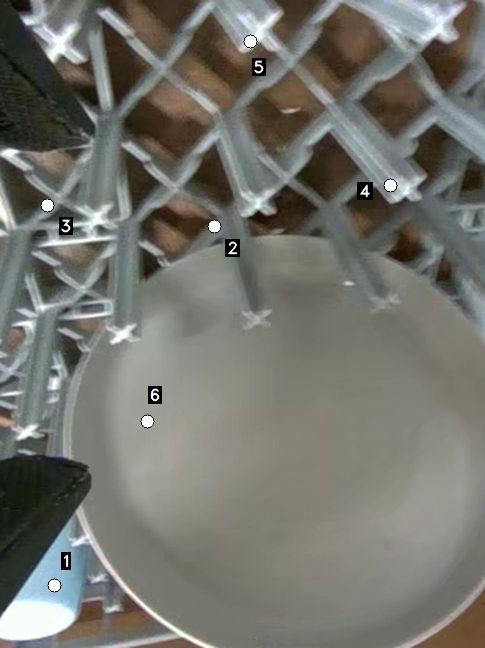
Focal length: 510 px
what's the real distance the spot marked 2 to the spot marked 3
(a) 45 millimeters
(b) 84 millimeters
(b)
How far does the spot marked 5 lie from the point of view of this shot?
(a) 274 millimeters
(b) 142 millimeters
(b)
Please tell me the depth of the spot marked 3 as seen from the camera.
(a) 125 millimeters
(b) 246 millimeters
(b)
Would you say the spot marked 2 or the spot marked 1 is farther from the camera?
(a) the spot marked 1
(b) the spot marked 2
(a)
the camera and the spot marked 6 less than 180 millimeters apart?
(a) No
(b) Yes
(a)
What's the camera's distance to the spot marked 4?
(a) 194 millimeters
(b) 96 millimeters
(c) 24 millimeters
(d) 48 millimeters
(a)
